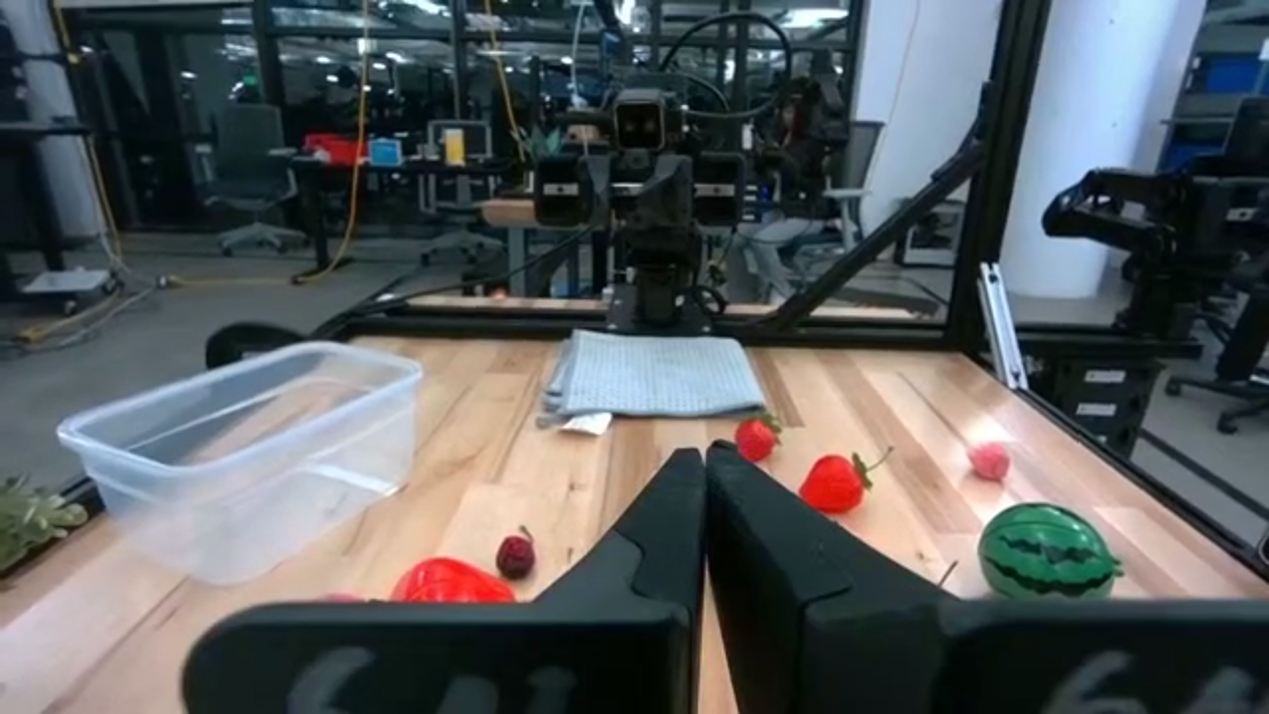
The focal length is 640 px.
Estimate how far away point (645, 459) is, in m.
0.517
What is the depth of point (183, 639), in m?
0.323
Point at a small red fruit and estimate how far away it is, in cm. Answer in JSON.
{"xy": [518, 558], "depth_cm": 37.2}
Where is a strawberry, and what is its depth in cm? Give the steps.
Pixel: (835, 484)
Endpoints: (819, 458), (868, 487)
Size in pixels = √((868 - 819)² + (487 - 458)²) = 57 px
True size ≈ 3.8 cm
Depth = focal length · true size / size in pixels = 640 · 3.8 / 57 = 42.7 cm
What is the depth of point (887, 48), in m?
4.317
